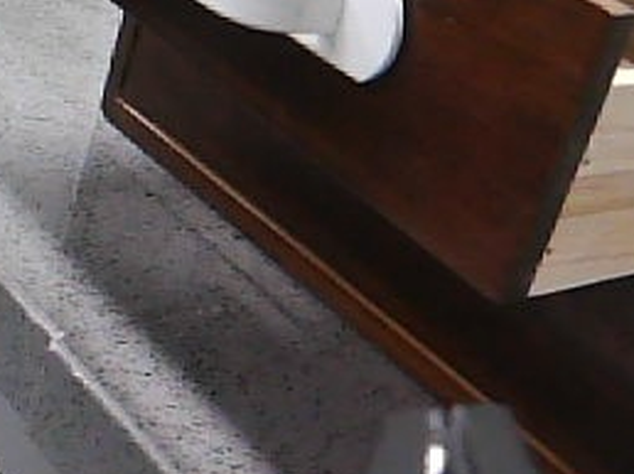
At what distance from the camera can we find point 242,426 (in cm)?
41.6

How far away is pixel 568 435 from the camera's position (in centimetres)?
42.0

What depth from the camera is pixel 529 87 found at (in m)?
0.281

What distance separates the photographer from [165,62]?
1.892 feet

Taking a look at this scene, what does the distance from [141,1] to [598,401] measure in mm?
203

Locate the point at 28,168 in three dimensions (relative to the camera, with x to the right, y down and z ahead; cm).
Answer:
(-12.3, -3.0, 53.6)

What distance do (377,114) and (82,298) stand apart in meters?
0.179

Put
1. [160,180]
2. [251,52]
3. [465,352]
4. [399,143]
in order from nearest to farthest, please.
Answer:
[399,143]
[251,52]
[465,352]
[160,180]

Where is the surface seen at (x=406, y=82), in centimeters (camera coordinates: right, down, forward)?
(2.3, -4.0, 31.1)

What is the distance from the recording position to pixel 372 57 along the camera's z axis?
1.027ft

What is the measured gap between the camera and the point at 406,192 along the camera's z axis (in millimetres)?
316

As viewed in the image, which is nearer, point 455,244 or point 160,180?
point 455,244

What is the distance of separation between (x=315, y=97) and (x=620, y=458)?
168mm

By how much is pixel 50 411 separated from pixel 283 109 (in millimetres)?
152

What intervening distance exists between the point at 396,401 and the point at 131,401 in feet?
0.331

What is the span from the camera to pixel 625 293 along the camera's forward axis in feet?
1.302

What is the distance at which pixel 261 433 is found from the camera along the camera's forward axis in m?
0.415

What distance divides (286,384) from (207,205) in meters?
0.132

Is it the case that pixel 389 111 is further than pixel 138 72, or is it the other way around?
pixel 138 72

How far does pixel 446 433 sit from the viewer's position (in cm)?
10.6

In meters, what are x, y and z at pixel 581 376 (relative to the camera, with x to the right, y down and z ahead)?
(0.092, 0.049, 0.414)

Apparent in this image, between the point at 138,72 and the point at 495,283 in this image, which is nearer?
the point at 495,283

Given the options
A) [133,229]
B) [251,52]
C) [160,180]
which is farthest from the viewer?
[160,180]
